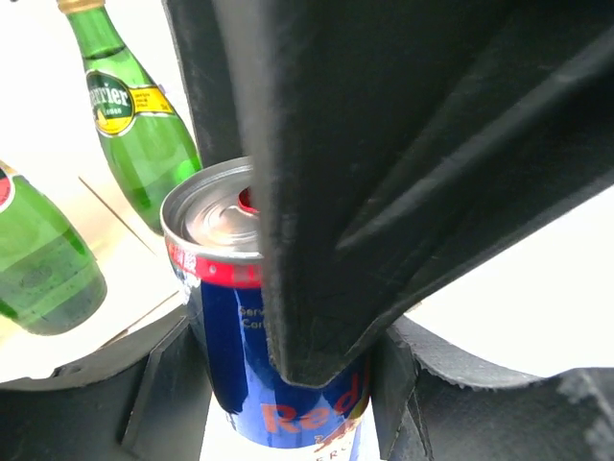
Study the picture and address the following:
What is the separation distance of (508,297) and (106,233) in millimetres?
343

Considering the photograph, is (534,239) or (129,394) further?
(534,239)

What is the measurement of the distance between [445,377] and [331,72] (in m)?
0.05

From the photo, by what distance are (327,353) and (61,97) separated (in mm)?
648

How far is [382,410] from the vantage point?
0.346 feet

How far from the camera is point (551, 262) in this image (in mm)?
285

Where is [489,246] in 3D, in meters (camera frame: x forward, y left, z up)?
(0.061, -0.029, -0.002)

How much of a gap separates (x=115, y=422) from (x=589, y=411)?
68 millimetres

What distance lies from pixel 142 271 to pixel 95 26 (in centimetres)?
17.4

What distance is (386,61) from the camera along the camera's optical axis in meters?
0.04

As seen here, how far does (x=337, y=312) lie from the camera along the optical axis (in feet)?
0.20

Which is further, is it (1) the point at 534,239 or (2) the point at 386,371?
(1) the point at 534,239

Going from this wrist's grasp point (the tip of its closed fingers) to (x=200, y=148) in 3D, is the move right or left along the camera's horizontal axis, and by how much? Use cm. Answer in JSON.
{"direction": "left", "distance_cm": 2.5}

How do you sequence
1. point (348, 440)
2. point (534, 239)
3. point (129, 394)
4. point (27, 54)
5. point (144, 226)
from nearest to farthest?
point (129, 394), point (348, 440), point (534, 239), point (144, 226), point (27, 54)

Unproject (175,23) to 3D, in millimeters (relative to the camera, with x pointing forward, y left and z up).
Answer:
(90, 33, 51)

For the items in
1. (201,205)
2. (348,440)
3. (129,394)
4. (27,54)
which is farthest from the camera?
(27,54)

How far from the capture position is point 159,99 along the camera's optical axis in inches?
10.59

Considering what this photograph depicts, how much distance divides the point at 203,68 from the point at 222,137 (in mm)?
20

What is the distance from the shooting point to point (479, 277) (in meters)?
0.28

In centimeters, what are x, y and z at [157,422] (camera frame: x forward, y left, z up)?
(8.1, 3.4, -4.1)

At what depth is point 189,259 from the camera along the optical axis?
0.08m

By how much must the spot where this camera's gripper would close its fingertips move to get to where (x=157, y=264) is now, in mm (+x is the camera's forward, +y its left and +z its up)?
(156, 118, -1)

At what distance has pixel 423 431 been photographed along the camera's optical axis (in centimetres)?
6.8

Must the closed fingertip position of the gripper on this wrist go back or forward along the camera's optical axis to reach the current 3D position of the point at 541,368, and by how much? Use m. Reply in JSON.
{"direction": "forward", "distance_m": 0.082}

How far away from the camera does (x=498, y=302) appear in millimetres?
267

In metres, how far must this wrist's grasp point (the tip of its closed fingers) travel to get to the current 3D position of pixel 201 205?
0.07

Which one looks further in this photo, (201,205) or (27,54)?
(27,54)
